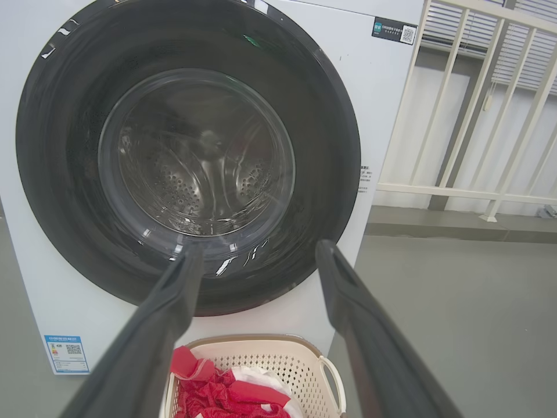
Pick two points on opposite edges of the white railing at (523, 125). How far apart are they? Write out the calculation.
Physical span ≈ 91.3 cm
Edges: (503, 202), (550, 22)
Span in the image = √((550 − 503)² + (202 − 22)²) = 186 px
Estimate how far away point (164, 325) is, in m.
0.073
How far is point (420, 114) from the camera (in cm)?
149.1
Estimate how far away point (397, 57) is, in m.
0.404
